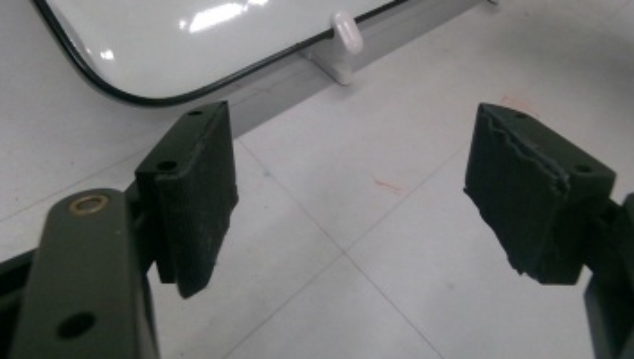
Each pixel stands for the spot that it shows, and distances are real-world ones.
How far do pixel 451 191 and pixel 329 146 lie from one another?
0.212 ft

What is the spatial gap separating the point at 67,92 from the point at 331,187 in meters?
0.133

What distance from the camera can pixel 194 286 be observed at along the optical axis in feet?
0.291

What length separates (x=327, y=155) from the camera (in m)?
0.191

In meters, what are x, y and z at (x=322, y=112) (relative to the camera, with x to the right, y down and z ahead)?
(0.003, -0.036, 0.206)

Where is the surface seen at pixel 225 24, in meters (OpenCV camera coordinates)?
(-0.039, -0.066, 0.164)

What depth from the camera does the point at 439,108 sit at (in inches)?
8.76

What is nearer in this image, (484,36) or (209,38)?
(209,38)

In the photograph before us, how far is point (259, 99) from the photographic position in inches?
8.01

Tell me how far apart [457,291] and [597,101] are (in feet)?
0.611

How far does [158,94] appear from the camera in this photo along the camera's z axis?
0.497 ft

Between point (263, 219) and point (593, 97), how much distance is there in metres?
0.239

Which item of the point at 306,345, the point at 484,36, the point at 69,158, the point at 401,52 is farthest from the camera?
the point at 484,36

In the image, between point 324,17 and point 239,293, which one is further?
point 324,17

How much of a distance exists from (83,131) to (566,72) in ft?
0.978

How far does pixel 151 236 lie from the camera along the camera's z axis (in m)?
0.083

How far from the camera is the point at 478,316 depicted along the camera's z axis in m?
0.159

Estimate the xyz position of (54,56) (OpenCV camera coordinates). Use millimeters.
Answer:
(-131, -62, 196)

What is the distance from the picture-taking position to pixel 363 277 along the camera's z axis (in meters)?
0.161

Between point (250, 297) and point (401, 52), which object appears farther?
point (401, 52)

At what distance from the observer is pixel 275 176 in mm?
180

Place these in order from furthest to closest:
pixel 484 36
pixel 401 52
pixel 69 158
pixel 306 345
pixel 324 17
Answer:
pixel 484 36, pixel 401 52, pixel 324 17, pixel 69 158, pixel 306 345
